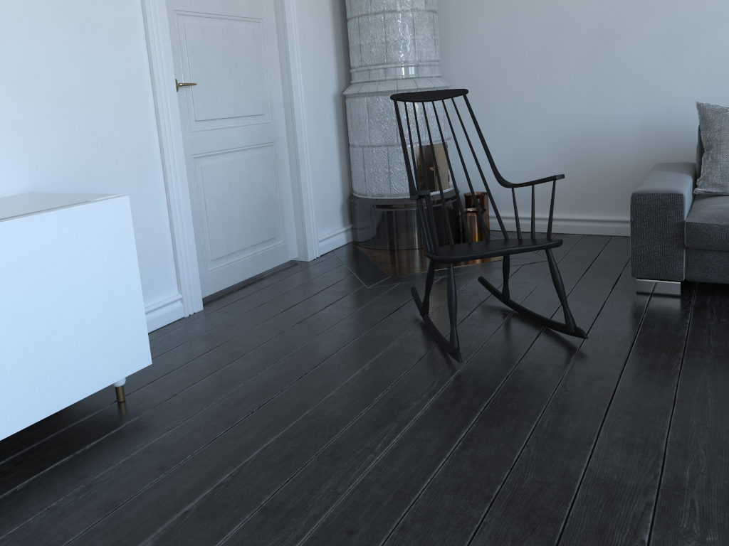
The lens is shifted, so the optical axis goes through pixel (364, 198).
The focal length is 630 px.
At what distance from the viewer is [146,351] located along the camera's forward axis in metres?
2.21

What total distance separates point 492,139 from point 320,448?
2922 mm

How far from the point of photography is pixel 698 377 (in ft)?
6.81

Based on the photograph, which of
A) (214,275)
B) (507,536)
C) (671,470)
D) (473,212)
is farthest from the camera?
(473,212)

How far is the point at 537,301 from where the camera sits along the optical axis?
291cm

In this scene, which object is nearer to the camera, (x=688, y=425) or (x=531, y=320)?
(x=688, y=425)

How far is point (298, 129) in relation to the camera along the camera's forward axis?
12.6 ft

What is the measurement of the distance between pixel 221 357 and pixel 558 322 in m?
1.37

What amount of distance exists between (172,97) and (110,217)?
1058 mm

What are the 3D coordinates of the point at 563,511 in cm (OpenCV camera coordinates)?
(47, 74, 148)

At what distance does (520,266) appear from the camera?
3494 mm

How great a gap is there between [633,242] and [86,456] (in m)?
2.36

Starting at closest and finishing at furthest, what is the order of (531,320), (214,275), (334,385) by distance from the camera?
1. (334,385)
2. (531,320)
3. (214,275)

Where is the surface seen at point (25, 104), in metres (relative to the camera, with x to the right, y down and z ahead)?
(-1.29, -0.36, 2.39)

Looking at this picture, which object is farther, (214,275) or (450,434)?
(214,275)

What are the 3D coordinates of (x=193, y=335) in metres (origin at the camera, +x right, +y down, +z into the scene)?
(-0.76, 0.62, 2.81)

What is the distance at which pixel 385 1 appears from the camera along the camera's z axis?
3881 millimetres

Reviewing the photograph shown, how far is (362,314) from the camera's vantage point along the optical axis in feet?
9.58

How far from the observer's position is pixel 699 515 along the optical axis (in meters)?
1.43

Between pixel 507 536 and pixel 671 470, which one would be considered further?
pixel 671 470

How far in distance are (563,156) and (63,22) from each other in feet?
9.84

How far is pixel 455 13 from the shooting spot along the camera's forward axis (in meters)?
4.30

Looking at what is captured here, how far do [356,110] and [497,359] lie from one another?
217 cm
